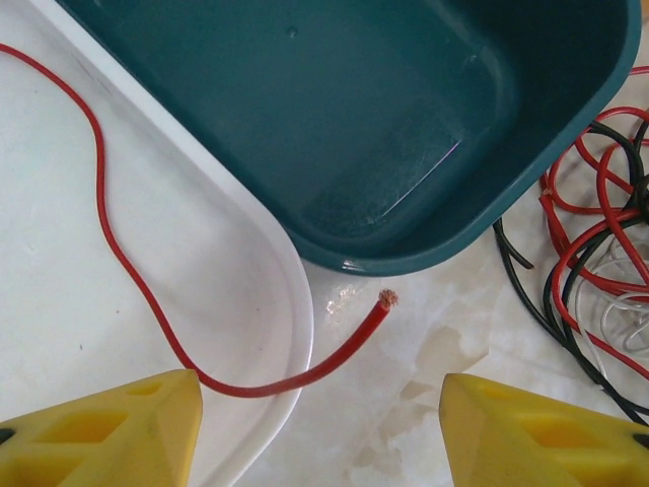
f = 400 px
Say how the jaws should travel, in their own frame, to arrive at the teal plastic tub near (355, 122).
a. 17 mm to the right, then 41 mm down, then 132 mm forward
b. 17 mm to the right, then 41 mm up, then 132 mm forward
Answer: b
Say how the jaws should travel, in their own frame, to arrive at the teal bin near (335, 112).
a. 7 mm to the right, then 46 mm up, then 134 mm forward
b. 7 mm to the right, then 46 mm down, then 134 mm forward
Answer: a
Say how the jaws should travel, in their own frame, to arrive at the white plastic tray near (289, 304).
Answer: 10 mm to the left, then 4 mm up, then 31 mm forward.
